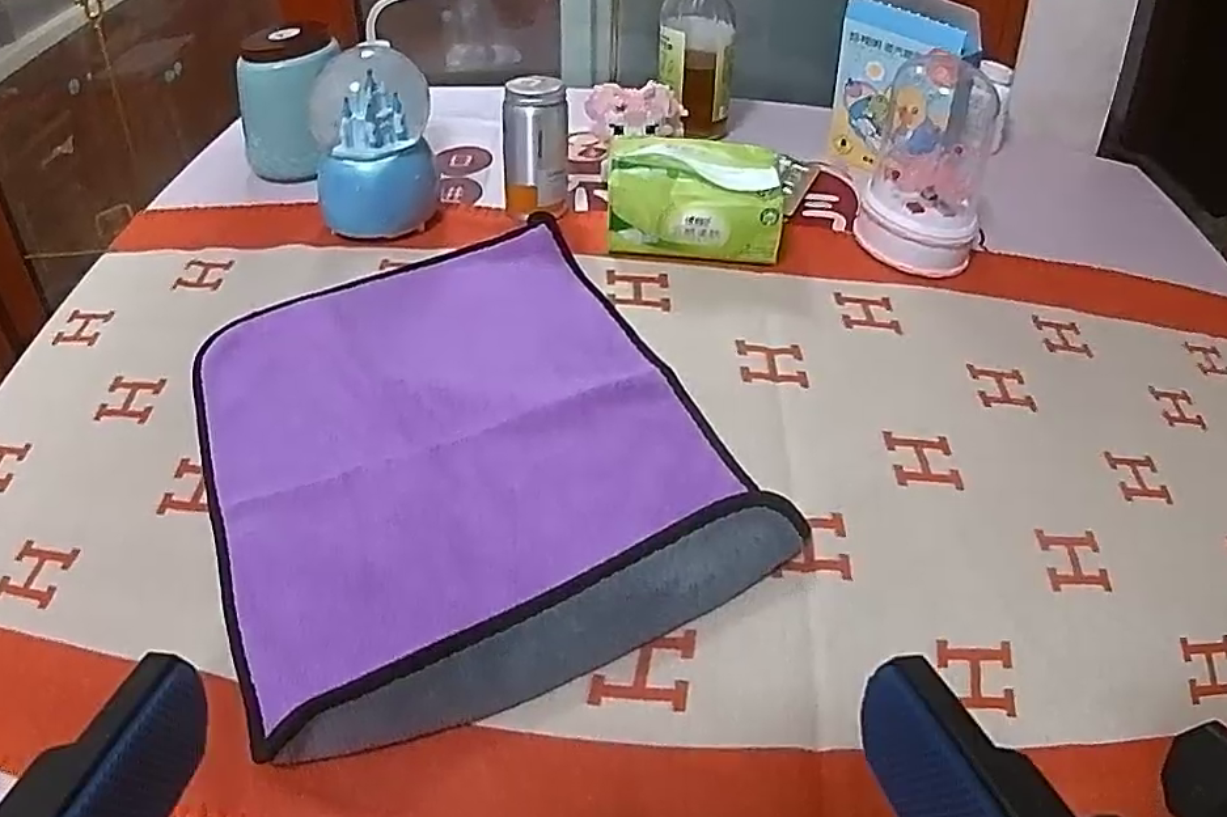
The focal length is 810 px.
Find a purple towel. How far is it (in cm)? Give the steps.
Location: (468, 491)
Edge pixels: (220, 564), (694, 408)
Size in the image = √((694 − 220)² + (564 − 408)²) = 499 px
True size ≈ 29.1 cm
Distance = focal length × true size ÷ size in the image = 810 × 29.1 ÷ 499 = 47.2 cm
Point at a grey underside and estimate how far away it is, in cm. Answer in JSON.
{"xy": [650, 599], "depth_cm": 38.1}
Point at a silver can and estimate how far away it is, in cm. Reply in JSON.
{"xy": [533, 102], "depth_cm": 58.8}
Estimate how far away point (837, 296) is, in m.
0.575
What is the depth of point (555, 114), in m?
0.599
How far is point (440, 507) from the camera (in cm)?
43.8
